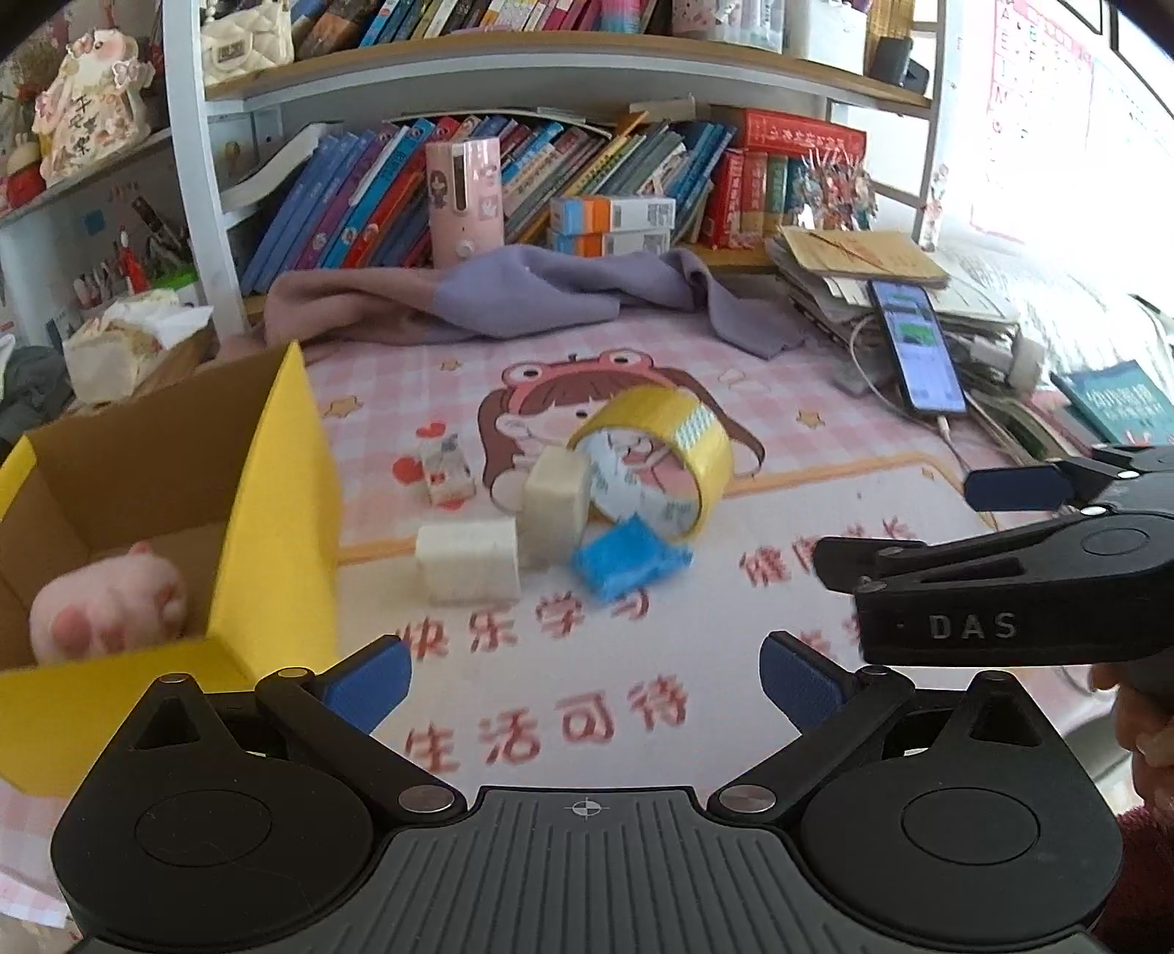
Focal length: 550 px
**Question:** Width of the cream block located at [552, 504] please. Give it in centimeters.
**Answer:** 3.6 centimeters.

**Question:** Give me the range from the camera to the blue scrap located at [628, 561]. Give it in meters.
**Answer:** 0.295 meters.

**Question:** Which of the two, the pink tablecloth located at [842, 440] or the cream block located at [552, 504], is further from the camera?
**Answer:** The pink tablecloth.

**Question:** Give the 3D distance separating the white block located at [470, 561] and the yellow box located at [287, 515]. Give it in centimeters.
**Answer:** 9.4 centimeters.

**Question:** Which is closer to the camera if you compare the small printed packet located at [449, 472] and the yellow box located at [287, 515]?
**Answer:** The yellow box.

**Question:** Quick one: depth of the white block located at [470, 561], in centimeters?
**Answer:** 26.8 centimeters.

